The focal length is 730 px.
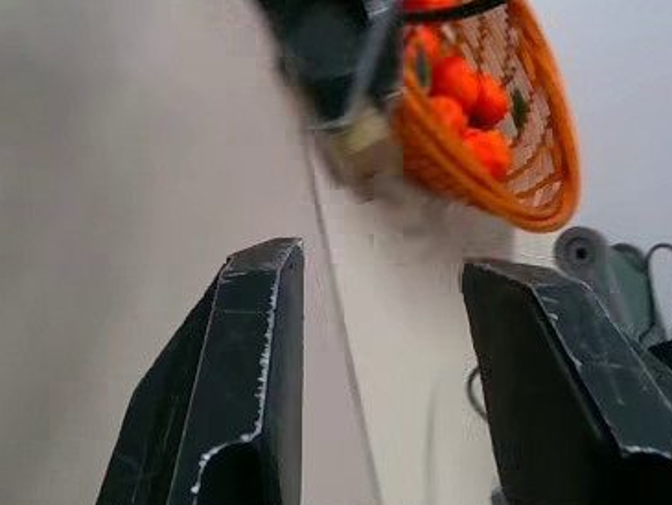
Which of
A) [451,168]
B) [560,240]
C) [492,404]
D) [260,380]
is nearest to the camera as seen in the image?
[260,380]

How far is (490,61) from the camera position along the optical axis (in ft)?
1.934

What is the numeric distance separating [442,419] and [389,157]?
16.5cm

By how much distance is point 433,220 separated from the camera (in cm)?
50.8

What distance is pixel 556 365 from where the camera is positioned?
0.071m

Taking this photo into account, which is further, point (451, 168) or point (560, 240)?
point (560, 240)

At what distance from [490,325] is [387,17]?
0.167 ft

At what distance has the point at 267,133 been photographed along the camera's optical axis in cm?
39.2

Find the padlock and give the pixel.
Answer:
(359,142)

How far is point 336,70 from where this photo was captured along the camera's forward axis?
0.354 feet

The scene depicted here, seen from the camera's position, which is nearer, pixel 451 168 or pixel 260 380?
pixel 260 380

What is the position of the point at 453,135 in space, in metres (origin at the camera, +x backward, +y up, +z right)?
(-0.404, 0.066, 0.066)

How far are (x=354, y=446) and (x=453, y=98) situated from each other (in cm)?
25.9

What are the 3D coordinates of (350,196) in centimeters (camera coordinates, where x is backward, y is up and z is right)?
(-43.7, 3.4, 0.9)

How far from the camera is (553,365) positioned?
7.1 cm

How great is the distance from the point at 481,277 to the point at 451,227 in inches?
16.94

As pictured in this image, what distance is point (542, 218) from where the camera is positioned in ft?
1.507

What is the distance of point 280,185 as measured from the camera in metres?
0.386
